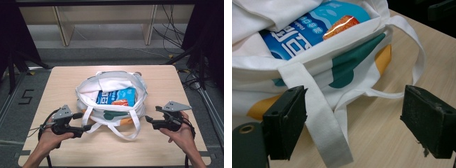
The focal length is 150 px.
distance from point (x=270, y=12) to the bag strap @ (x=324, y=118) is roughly 20.3cm
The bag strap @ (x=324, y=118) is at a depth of 12.0cm.
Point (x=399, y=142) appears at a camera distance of 23.0cm.
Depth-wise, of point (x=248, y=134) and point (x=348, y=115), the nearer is point (x=248, y=134).
